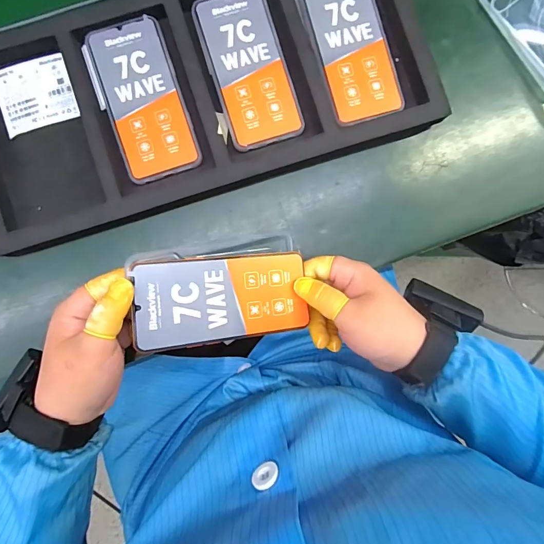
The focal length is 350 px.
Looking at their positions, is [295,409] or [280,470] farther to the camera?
[295,409]

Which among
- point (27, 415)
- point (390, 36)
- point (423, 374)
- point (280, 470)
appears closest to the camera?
point (280, 470)

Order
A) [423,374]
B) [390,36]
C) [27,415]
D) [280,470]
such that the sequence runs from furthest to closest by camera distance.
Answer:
[390,36] > [423,374] > [27,415] > [280,470]

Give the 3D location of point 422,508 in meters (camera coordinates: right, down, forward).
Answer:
(0.081, 0.127, 0.205)

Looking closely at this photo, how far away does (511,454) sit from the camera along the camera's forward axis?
308mm

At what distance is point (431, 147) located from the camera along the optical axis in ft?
1.317

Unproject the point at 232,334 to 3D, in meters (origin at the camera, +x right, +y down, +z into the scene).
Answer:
(-0.036, 0.055, 0.320)

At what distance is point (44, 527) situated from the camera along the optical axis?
273 mm

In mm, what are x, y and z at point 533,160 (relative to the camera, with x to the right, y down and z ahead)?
(301, -130, 412)

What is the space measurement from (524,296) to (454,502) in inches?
50.71

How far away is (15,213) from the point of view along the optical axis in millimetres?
349

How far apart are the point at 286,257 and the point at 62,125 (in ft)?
0.912

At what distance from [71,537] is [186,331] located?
186 millimetres

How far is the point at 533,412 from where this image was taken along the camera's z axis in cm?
29.8

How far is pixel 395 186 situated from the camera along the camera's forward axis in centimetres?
39.8

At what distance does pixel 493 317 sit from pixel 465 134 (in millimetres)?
1004

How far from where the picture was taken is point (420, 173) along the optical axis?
40.2cm

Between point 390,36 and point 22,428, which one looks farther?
point 390,36

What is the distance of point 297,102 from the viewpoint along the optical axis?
366mm

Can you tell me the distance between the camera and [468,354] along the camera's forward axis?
308mm

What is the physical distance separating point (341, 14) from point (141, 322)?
376 millimetres

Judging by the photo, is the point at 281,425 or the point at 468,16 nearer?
the point at 281,425

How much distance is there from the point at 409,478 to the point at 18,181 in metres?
0.435
